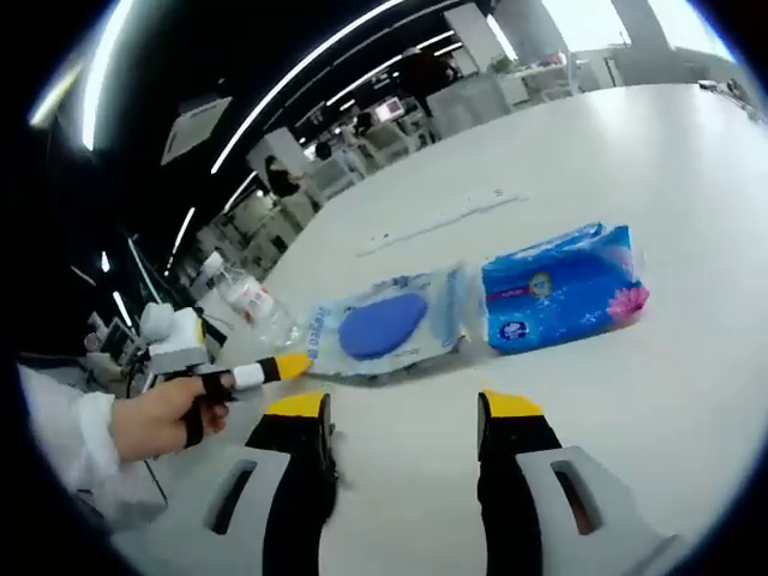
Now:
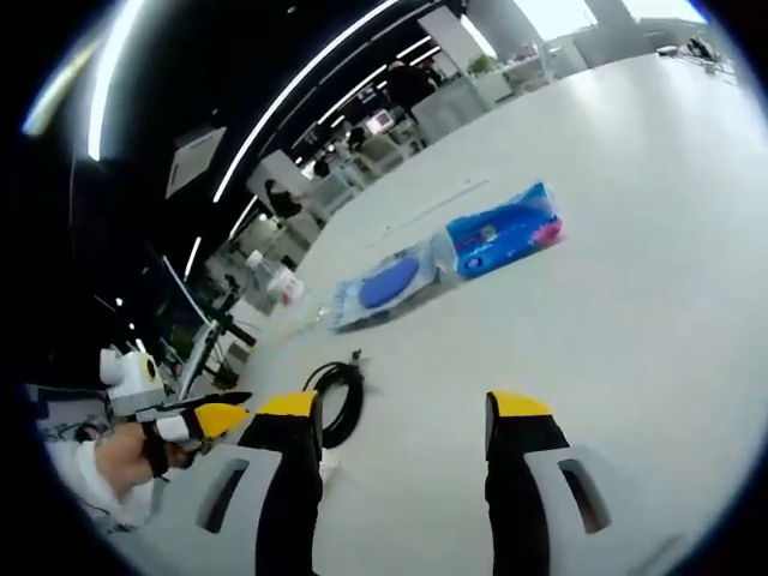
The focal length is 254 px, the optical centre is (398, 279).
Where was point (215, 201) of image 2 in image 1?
[213, 171]
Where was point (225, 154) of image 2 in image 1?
[228, 124]
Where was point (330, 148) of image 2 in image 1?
[336, 130]
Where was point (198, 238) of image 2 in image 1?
[192, 208]
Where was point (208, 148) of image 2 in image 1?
[210, 117]
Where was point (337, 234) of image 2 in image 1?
[325, 231]
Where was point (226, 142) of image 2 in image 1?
[230, 112]
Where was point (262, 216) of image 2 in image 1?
[258, 192]
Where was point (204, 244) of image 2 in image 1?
[198, 215]
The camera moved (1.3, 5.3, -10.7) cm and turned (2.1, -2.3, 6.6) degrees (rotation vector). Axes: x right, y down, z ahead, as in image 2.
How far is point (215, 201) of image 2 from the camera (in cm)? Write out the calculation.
Match in image 1: (213, 171)
Lens distortion: too large to triangulate
Estimated depth ≈ 417.2 cm
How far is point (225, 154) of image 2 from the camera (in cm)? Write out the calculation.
Match in image 1: (228, 124)
Lens distortion: too large to triangulate
Estimated depth ≈ 324.5 cm
